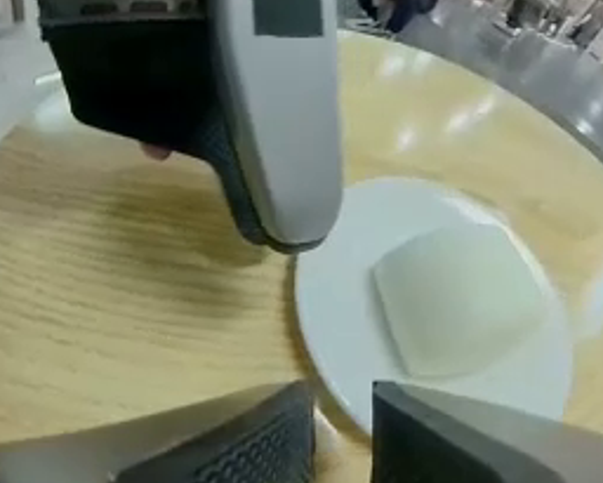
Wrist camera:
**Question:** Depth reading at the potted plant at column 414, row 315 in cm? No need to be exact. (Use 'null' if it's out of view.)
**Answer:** null

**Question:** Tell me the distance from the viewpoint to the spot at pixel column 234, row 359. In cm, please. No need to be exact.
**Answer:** Roughly 13 cm.

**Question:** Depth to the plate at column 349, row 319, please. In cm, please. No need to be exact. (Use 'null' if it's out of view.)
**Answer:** 14 cm or so.

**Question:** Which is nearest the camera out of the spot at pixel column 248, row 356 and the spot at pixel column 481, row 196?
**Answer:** The spot at pixel column 248, row 356 is closer.

